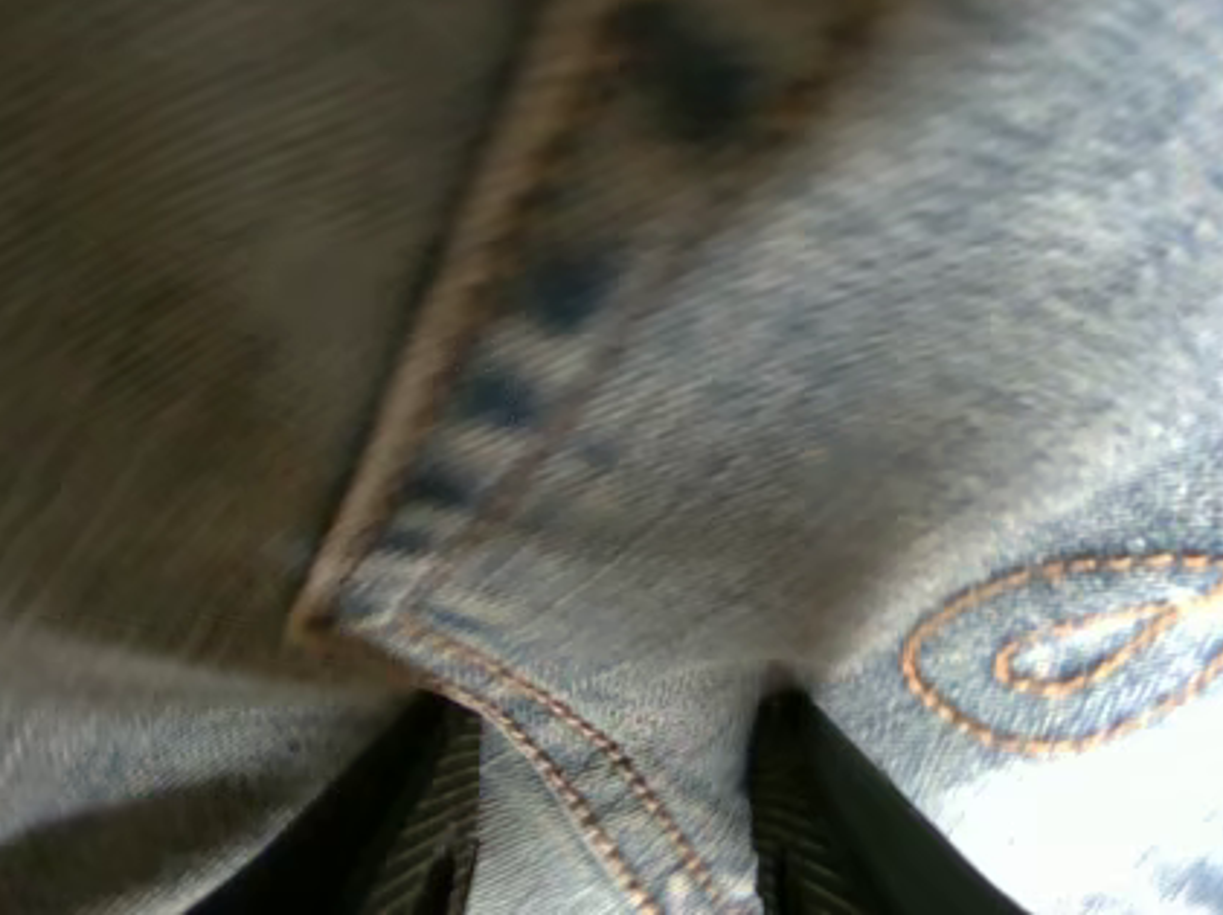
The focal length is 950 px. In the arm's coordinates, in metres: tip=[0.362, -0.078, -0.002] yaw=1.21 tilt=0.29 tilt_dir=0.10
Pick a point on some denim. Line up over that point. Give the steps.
Denim: at (925, 367)
Going straight down, the gripper lands at: (614, 727)
Error right in the image ≈ 0.027 m
Error up in the image ≈ 0.040 m
Image right, in the arm's axes = (cos(yaw), sin(yaw)) = (cos(1.21), sin(1.21)) = (0.353, 0.936)
Image up, in the arm's axes = (-sin(yaw), cos(yaw)) = (-0.936, 0.353)
Move = error right · image right + error up · image up = 0.027 · (0.353, 0.936) + 0.040 · (-0.936, 0.353) = (-0.028, 0.039) m
Target = tip + move = (0.362, -0.078) + (-0.028, 0.039) = (0.334, -0.039) m
Distance to move = √((-0.028)² + 0.039²) = 0.048 m
Lined up before the move (within 0.02 m)? 0.048 ≥ 0.02, so no
